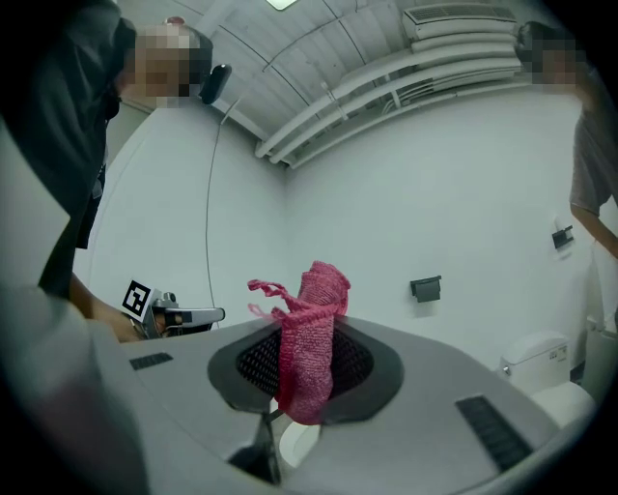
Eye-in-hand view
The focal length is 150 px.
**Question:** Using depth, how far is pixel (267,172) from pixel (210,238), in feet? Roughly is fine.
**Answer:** around 3 feet

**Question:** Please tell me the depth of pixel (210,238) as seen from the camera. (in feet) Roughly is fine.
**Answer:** around 3 feet

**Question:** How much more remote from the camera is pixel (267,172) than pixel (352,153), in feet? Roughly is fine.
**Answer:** around 1 foot

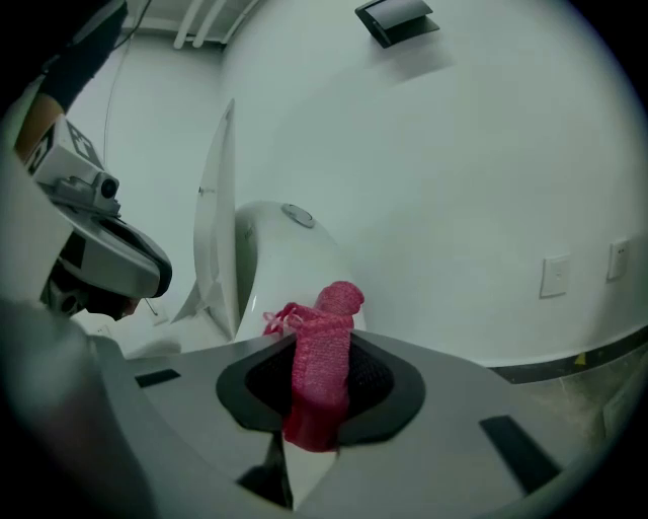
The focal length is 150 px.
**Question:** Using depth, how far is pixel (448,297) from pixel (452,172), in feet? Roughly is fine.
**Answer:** around 1 foot

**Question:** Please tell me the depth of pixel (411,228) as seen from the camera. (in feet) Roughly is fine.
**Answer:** around 1 foot

